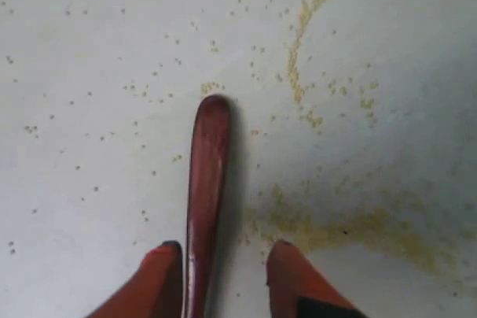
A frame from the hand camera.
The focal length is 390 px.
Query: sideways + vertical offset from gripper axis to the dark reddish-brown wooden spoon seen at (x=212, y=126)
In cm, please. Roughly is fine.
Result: left 1 cm / up 4 cm
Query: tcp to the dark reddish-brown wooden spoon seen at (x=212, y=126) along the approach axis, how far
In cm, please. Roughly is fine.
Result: 4 cm
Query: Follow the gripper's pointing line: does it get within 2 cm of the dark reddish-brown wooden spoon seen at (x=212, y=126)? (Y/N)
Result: N
